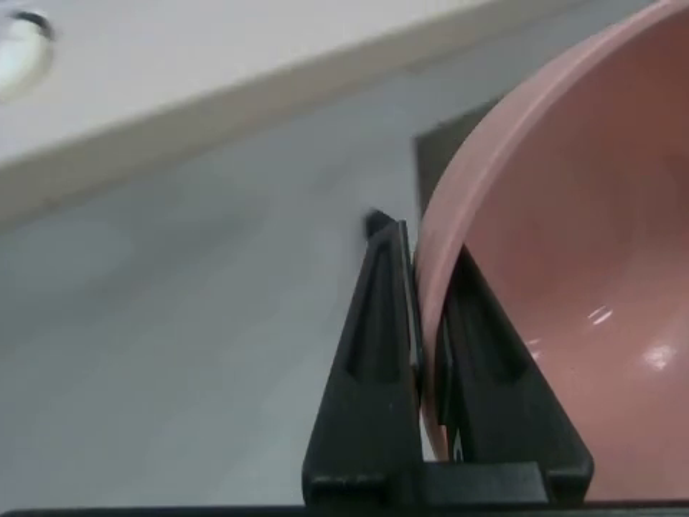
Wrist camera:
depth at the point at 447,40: 24 cm
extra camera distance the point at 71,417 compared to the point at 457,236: 13 cm
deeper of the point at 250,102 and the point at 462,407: The point at 250,102
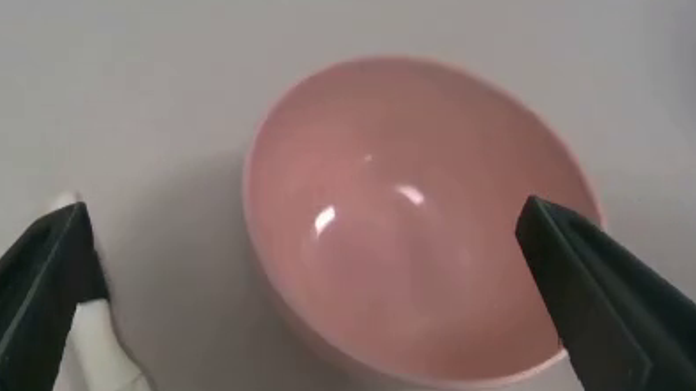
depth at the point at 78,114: 30 cm
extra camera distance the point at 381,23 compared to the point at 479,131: 14 cm
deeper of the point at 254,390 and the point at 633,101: The point at 633,101
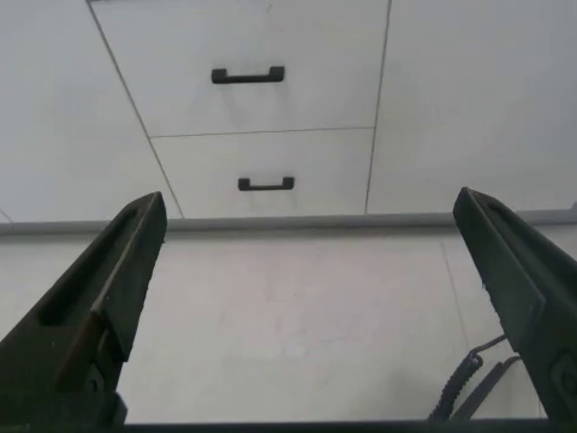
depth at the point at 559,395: 8 cm
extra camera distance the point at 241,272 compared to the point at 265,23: 33 cm
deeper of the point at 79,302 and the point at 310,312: The point at 310,312
